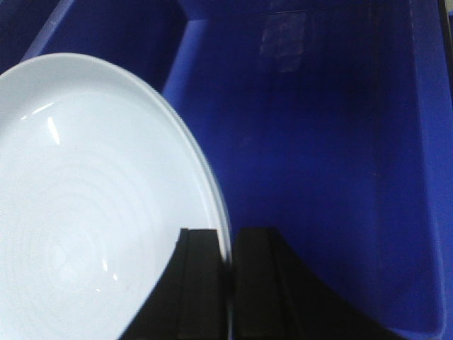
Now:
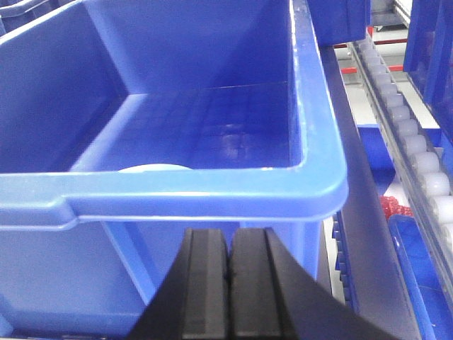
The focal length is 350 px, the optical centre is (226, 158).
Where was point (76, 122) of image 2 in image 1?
[141, 70]
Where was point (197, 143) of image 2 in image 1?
[270, 99]
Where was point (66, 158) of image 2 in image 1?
hidden
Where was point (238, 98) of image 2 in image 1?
[313, 30]
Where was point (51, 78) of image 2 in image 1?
[112, 30]
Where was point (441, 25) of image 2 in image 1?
out of view
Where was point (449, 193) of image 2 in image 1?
out of view
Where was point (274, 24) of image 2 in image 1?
out of view
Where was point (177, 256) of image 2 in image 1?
on the gripper
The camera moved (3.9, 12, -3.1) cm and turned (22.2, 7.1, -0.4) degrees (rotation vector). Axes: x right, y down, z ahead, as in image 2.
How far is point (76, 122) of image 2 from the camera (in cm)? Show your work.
Match in image 1: (141, 70)
Lens distortion: small
Corrected for the turn = (141, 70) rotated by (-22.2, -7.1, 0.4) degrees = (95, 206)
Disparity in y = 206 - 122 = 84 px
Pixels from centre = 206 - 158 = 48 px
Depth = (focal length · move down - pixels from centre · move ahead) / disparity = (350 · 12 - 48 · (-3.1)) / 84 = (4200 - (-148.8)) / 84 = 4348.8 / 84 = 51.8 cm
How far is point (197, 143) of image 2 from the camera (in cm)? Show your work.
Match in image 1: (270, 99)
Lens distortion: small
Corrected for the turn = (270, 99) rotated by (-22.2, -7.1, 0.4) degrees = (226, 237)
Disparity in y = 237 - 143 = 94 px
Pixels from centre = 237 - 158 = 79 px
Depth = (focal length · move down - pixels from centre · move ahead) / disparity = (350 · 12 - 79 · (-3.1)) / 94 = (4200 - (-244.9)) / 94 = 4444.9 / 94 = 47.3 cm
